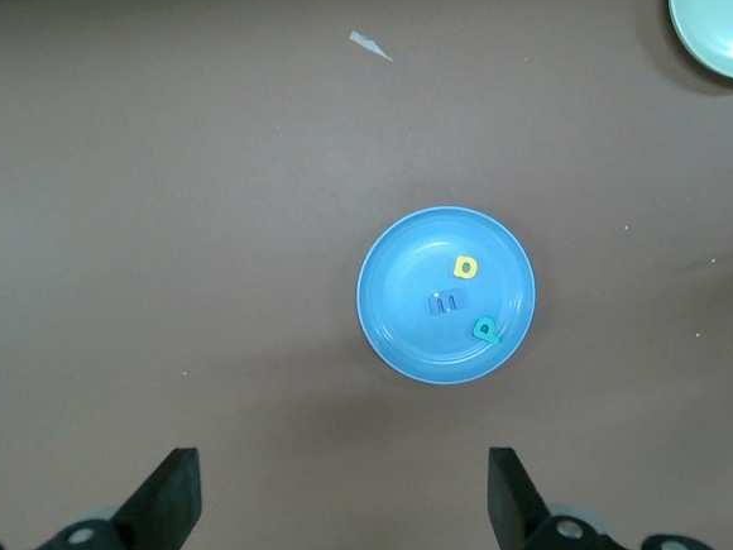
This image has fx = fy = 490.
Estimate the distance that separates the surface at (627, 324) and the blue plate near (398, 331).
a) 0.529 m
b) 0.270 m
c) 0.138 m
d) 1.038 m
b) 0.270 m
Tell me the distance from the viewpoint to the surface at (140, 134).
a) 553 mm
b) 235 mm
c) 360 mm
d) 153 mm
a) 553 mm
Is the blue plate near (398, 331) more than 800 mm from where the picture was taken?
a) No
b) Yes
a) No
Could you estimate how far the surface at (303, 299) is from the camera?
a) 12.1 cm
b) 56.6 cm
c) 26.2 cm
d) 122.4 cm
b) 56.6 cm
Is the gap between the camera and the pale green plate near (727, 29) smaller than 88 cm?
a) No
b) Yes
b) Yes
